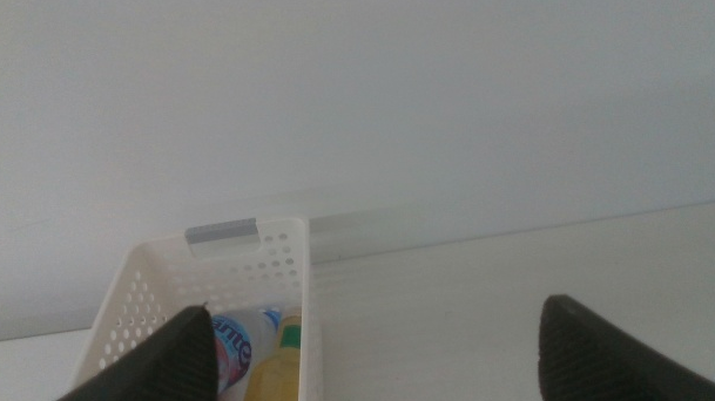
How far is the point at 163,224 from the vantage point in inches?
25.31

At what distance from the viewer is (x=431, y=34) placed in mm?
535

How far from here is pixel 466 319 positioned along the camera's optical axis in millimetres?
588

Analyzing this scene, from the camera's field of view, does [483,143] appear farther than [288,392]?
Yes

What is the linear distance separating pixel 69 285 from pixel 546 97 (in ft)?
2.061

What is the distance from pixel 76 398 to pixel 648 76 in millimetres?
641

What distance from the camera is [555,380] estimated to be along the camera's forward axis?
0.110m

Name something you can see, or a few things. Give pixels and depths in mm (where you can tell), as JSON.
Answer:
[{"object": "water bottle", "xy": [230, 344]}, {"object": "yellow bottle", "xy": [278, 374], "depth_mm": 513}, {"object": "dustbin", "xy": [249, 257], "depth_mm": 568}]

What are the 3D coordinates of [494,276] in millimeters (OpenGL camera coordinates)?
(165, -91, -637)

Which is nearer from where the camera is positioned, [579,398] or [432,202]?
[579,398]

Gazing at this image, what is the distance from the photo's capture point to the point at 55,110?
546 millimetres

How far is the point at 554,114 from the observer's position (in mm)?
604

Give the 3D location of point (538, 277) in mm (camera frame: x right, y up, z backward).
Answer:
(212, -90, -624)

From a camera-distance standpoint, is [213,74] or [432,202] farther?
[432,202]

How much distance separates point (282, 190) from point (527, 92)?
29.9 centimetres

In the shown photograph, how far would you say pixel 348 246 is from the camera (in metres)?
0.695

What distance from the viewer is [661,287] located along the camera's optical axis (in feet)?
1.919

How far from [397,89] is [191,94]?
213 mm
